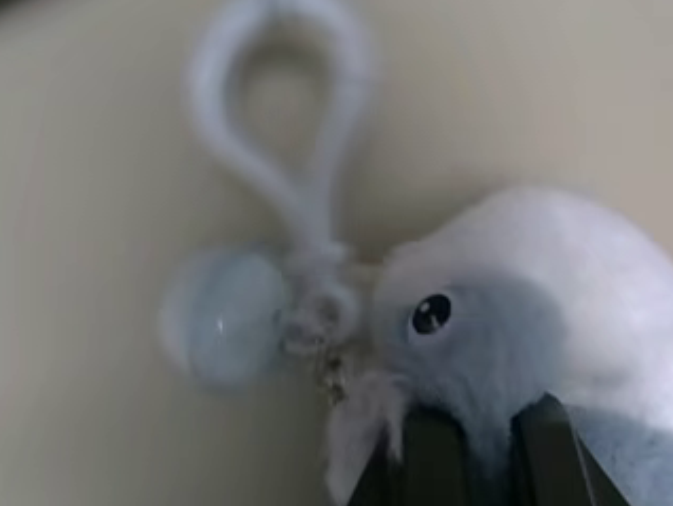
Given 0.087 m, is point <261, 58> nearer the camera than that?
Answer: nope
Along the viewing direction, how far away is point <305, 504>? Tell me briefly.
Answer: The camera is separated from point <305, 504> by 0.182 m.
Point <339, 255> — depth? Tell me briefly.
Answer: The range from the camera to point <339, 255> is 0.170 m.
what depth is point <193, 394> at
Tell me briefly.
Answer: The estimated depth of point <193, 394> from the camera is 0.170 m.
